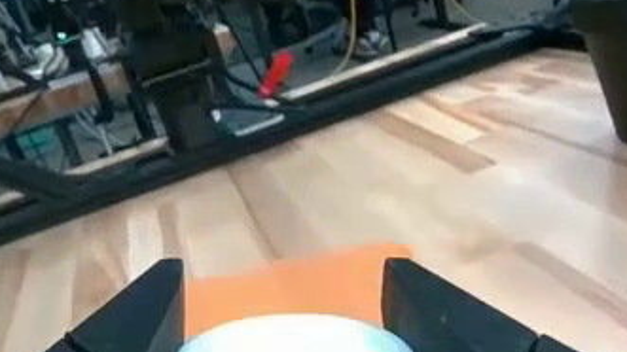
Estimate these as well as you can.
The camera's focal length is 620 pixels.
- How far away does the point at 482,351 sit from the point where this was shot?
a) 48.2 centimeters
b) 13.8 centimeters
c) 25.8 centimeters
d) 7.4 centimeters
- d) 7.4 centimeters
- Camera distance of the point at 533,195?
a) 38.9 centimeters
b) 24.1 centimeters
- a) 38.9 centimeters
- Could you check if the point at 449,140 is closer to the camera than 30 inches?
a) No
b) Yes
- b) Yes
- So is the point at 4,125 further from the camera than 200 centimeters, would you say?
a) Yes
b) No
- b) No
